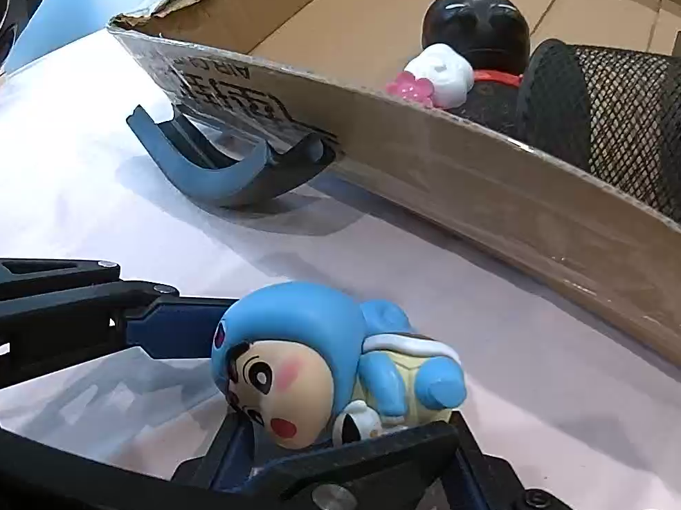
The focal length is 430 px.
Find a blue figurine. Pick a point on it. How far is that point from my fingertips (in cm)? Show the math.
Where the fingertips would meet: pixel (342, 422), depth ≈ 12.9 cm
Blue figurine: pixel (316, 365), depth ≈ 11.2 cm
Forward = object depth − fingertip depth = 11.2 − 12.9 = -1.7 cm
Right of the fingertips ≈ -0.7 cm
Down from the fingertips ≈ -2.0 cm
Distance = √(forward² + right² + down²) = √((-1.7)² + (-0.7)² + (-2.0)²) = 2.7 cm
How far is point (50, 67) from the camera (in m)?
0.456
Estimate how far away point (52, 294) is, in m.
0.100
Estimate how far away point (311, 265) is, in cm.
18.7
